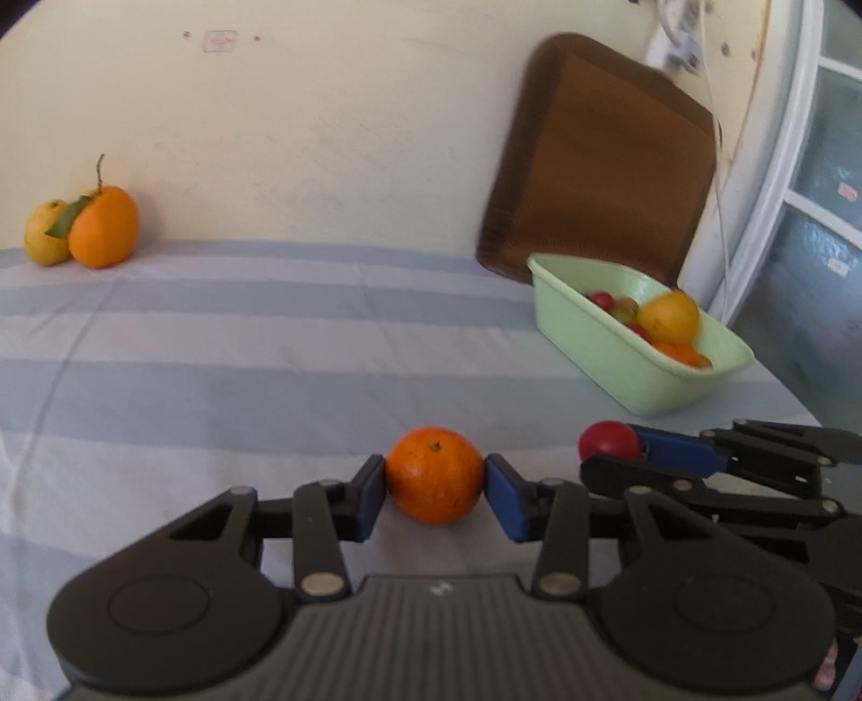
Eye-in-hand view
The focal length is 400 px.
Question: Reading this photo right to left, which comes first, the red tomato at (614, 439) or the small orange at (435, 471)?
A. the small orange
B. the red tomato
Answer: B

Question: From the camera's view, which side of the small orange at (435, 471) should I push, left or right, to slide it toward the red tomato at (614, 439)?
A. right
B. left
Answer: B

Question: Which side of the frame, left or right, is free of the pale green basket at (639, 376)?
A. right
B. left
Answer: B

